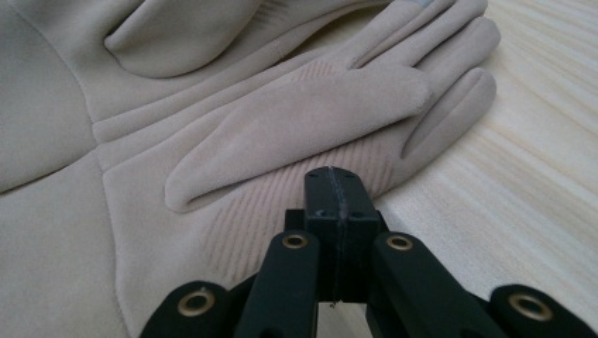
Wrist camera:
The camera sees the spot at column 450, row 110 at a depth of 10.7 centimetres.
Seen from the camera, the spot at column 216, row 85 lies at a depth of 15.2 centimetres.
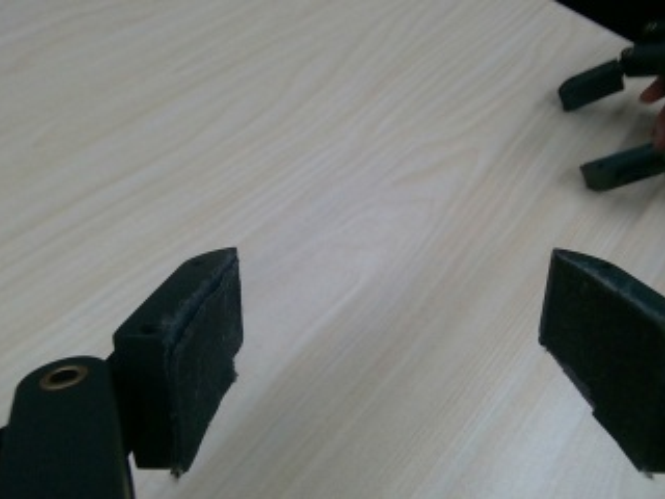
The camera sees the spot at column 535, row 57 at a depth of 35.3 centimetres.
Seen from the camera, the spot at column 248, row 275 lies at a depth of 23.3 centimetres.
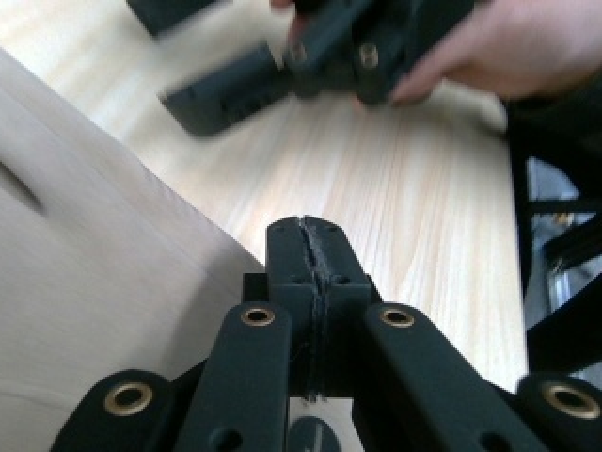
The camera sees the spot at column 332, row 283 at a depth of 8.0 centimetres.
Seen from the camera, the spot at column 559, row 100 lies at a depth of 23.2 centimetres.
